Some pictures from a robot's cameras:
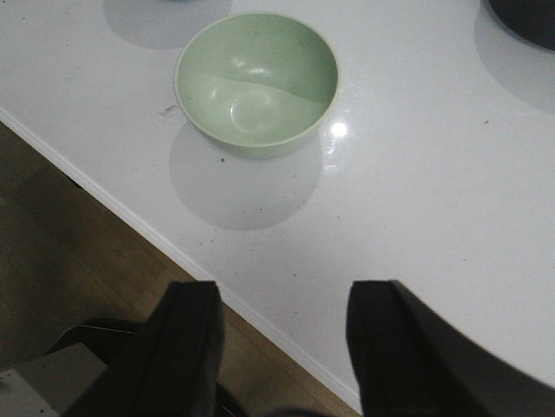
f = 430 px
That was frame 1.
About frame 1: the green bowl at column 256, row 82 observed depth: 395 millimetres
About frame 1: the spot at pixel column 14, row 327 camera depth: 1096 millimetres
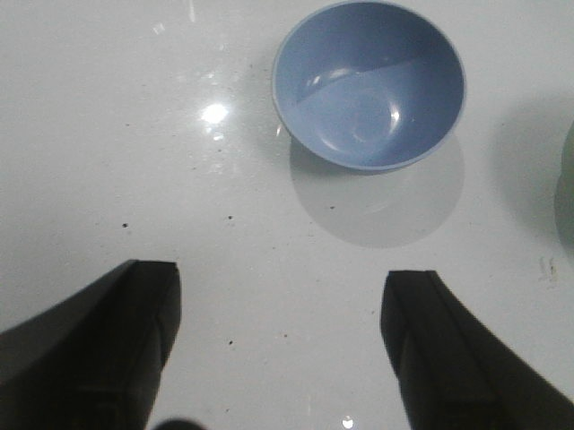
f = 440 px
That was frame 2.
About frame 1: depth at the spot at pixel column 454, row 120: 399 millimetres
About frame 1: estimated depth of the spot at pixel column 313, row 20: 448 millimetres
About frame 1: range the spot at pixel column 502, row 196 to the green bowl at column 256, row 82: 238 millimetres
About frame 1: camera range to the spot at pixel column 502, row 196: 369 millimetres
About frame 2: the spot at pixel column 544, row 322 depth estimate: 306 millimetres
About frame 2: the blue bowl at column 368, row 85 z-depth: 361 millimetres
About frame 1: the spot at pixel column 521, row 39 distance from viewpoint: 437 millimetres
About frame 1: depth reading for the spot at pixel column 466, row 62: 426 millimetres
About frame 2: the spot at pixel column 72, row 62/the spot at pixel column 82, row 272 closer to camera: the spot at pixel column 82, row 272
